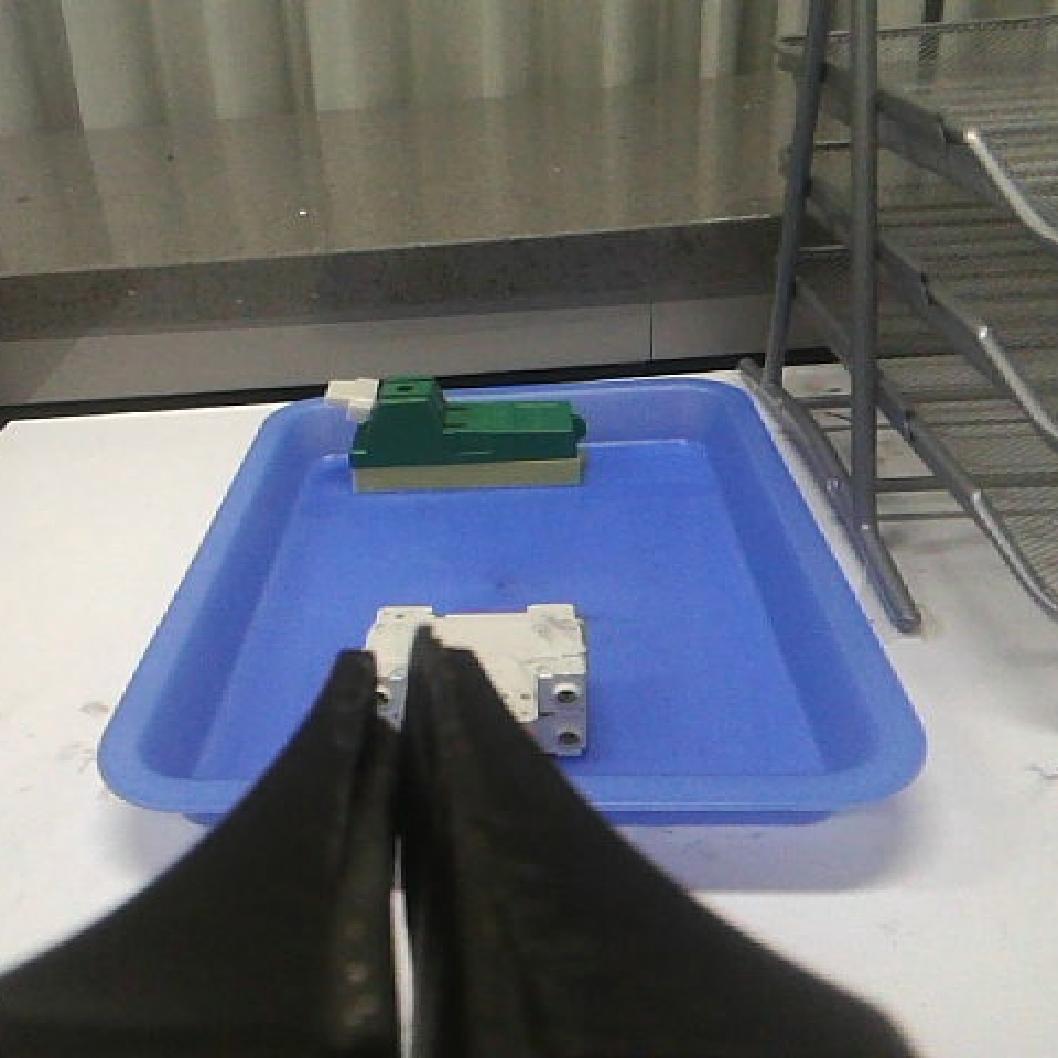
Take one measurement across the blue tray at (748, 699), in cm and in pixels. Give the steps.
Physical span ≈ 25.7 cm
Edges: (173, 600), (856, 600)
Span in pixels = 856 - 173 = 683 px
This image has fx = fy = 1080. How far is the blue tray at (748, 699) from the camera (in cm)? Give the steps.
Distance from the camera = focal length × physical span / span in pixels = 1080 × 25.7 / 683 = 40.6 cm
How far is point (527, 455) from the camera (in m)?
0.543
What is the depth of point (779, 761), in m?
0.359
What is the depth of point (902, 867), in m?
0.320
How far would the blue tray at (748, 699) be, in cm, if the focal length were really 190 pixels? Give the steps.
Distance from the camera = focal length × physical span / span in pixels = 190 × 25.7 / 683 = 7.1 cm
